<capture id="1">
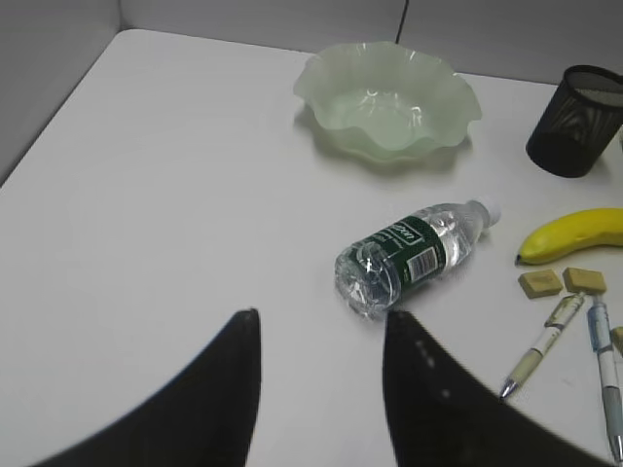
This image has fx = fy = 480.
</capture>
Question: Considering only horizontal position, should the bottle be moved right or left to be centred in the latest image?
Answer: left

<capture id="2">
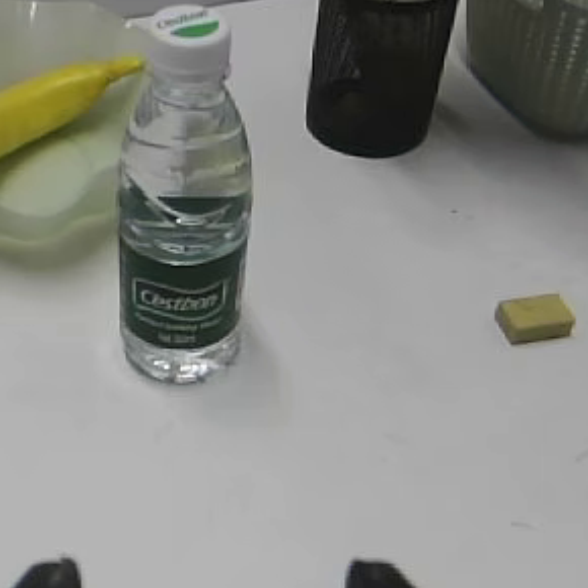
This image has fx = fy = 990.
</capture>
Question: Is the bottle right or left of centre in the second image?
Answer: left

